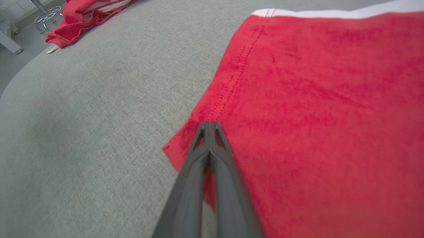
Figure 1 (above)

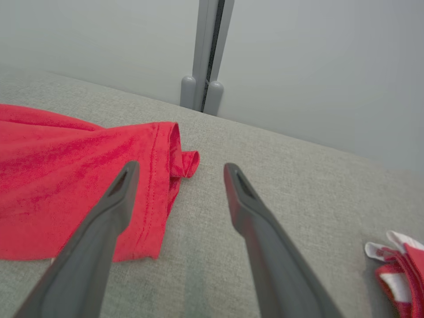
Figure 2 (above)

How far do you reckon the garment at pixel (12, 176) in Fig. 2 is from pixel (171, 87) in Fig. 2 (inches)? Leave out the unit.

18.2

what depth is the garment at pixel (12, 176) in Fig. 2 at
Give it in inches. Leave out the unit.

6.1

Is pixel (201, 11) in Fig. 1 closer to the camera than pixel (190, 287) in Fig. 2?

no

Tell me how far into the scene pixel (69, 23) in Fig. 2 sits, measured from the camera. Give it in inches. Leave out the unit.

19.2

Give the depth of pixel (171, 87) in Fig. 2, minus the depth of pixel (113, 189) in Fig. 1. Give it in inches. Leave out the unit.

17.5

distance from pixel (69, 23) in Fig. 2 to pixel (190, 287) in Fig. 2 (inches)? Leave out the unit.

25.5

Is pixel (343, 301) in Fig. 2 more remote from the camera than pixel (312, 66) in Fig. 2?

no

